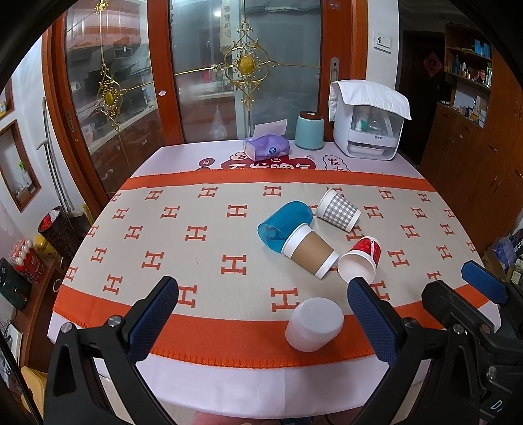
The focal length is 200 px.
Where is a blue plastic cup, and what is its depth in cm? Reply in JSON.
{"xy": [284, 226], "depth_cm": 35.8}
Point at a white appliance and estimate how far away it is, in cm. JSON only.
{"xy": [368, 123], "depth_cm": 59.3}
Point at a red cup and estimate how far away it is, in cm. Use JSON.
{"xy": [360, 259], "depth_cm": 29.8}
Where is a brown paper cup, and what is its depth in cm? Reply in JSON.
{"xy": [311, 251], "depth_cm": 31.8}
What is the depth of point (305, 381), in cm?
21.5
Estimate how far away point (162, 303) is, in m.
0.09
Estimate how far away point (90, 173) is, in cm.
91.2
